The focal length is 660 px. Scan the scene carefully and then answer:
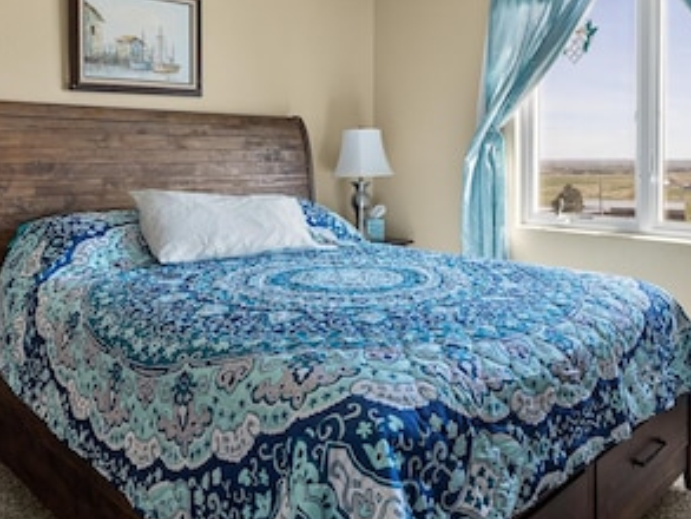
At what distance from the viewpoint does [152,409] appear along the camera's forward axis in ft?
5.70

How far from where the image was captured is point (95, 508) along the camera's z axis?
6.84 ft

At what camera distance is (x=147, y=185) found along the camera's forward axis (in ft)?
10.9

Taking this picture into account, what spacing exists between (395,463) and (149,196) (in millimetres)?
2039

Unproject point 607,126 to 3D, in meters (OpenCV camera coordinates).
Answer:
(1.38, -0.70, 3.24)

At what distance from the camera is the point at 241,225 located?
2.97 metres

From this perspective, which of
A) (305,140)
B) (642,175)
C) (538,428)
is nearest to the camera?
(538,428)

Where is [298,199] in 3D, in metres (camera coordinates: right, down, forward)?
(-0.23, -0.34, 3.55)

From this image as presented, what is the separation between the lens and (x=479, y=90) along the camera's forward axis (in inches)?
145

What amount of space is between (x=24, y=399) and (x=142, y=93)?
1600 millimetres

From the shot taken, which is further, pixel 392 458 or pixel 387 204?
pixel 387 204

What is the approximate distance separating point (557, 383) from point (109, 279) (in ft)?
5.29

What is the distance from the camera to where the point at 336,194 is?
14.2 ft

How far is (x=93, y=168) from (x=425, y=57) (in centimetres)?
205

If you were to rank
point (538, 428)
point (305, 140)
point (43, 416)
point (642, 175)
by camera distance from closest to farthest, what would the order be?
point (538, 428) < point (43, 416) < point (642, 175) < point (305, 140)

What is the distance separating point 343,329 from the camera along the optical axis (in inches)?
68.7

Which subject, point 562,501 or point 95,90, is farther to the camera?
point 95,90

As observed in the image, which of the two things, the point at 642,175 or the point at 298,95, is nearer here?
the point at 642,175

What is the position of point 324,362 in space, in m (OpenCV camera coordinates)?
(-0.04, 0.21, 1.49)

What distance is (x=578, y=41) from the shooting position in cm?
329

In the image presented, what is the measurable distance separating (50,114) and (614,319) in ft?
8.29

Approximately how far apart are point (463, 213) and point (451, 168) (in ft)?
1.29

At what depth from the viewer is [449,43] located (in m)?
3.85
